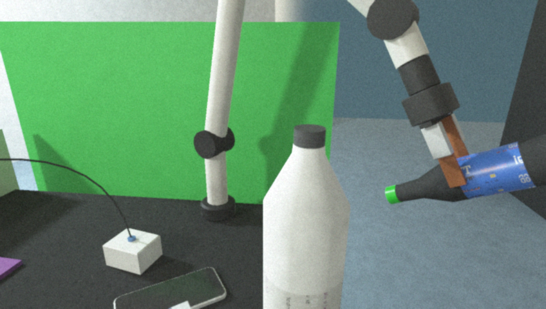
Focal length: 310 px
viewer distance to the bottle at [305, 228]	27.8cm.
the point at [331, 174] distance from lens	29.3cm.
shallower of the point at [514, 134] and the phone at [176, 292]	The phone at [176, 292].
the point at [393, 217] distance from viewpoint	202.3cm.
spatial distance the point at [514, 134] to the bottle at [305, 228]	273.7cm.
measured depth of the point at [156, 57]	78.3cm.
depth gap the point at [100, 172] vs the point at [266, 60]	15.5cm.
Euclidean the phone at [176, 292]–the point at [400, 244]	155.7cm.
